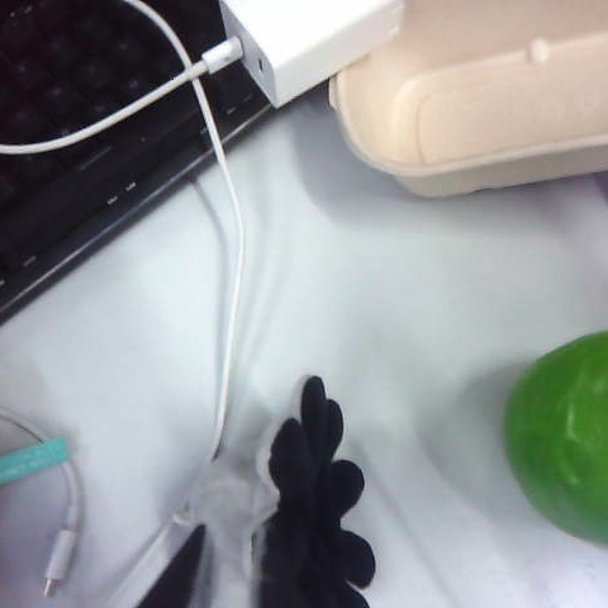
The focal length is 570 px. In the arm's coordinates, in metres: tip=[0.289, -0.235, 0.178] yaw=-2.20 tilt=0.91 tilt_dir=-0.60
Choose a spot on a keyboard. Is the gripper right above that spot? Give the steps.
Keyboard: pixel (1, 203)
Going straight down, the gripper lands at: (276, 544)
Gap right in the image ≈ -0.118 m
Gap up in the image ≈ 0.129 m
Image right, in the arm's axes = (cos(yaw), sin(yaw)) = (cos(-2.20), sin(-2.20)) = (-0.589, -0.808)
Image up, in the arm's axes = (-sin(yaw), cos(yaw)) = (0.808, -0.589)
Move = gap right · image right + gap up · image up = -0.118 · (-0.589, -0.808) + 0.129 · (0.808, -0.589) = (0.174, 0.019) m
Goal = tip + move = (0.289, -0.235) + (0.174, 0.019) = (0.463, -0.216) m
Distance to move = √(0.174² + 0.019²) = 0.175 m
Lined up (within 0.02 m)? 0.175 ≥ 0.02, so no
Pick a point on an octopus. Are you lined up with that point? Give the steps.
Octopus: pixel (312, 519)
Going straight down, the gripper lands at: (276, 544)
Gap right in the image ≈ 0.014 m
Gap up in the image ≈ 0.008 m
Image right, in the arm's axes = (cos(yaw), sin(yaw)) = (cos(-2.20), sin(-2.20)) = (-0.589, -0.808)
Image up, in the arm's axes = (-sin(yaw), cos(yaw)) = (0.808, -0.589)
Move = gap right · image right + gap up · image up = 0.014 · (-0.589, -0.808) + 0.008 · (0.808, -0.589) = (-0.002, -0.016) m
Goal = tip + move = (0.289, -0.235) + (-0.002, -0.016) = (0.287, -0.251) m
Distance to move = √((-0.002)² + (-0.016)²) = 0.016 m
Lined up (within 0.02 m)? 0.016 < 0.02, so yes
